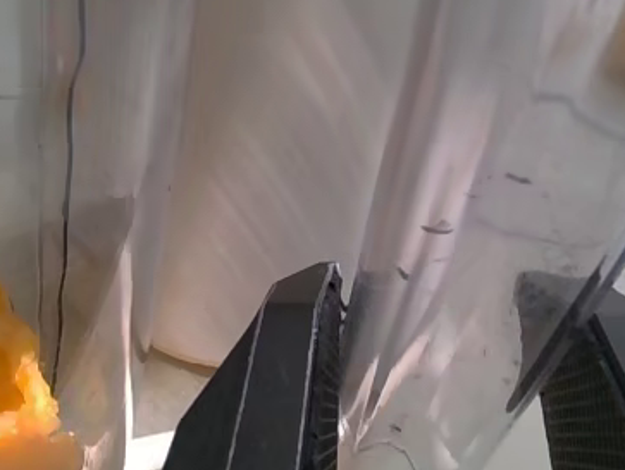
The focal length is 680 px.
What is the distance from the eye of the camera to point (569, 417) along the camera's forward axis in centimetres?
7.7

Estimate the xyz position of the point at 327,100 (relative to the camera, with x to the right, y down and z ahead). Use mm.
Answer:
(2, -19, 96)

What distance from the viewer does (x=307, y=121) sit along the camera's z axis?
100 mm

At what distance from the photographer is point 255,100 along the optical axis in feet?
0.331

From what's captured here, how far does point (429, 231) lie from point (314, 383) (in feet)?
0.078

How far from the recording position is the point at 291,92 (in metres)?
0.098

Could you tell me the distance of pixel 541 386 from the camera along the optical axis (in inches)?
3.22

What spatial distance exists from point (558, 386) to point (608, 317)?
0.010m

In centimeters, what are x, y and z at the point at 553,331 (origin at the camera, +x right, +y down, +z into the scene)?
(2.7, 1.1, 7.7)

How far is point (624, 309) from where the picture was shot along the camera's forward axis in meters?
0.076

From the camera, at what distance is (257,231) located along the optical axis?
4.41 inches

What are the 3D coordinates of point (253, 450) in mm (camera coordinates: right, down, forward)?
(-5, 20, 63)

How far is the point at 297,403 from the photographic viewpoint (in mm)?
67

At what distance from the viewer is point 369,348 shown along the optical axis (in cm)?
8.9
